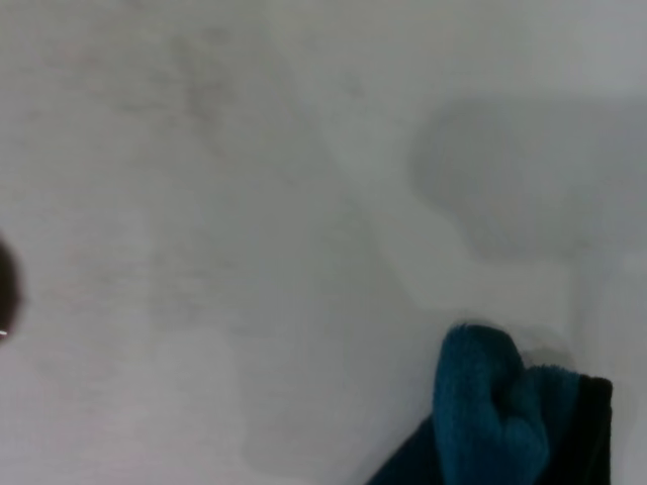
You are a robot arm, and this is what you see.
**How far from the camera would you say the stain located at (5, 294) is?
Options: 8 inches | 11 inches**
8 inches

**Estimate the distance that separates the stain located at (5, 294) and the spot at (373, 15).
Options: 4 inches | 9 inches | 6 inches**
6 inches

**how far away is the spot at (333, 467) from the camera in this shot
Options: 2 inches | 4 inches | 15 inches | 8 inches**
8 inches

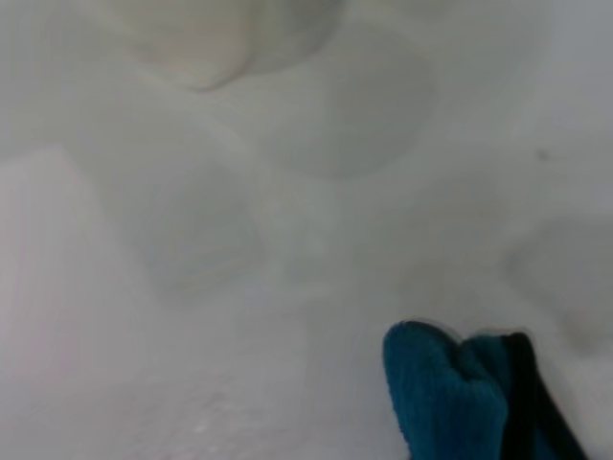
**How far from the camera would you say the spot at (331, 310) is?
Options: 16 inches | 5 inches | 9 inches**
9 inches

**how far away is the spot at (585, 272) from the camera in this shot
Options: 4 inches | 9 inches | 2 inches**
9 inches

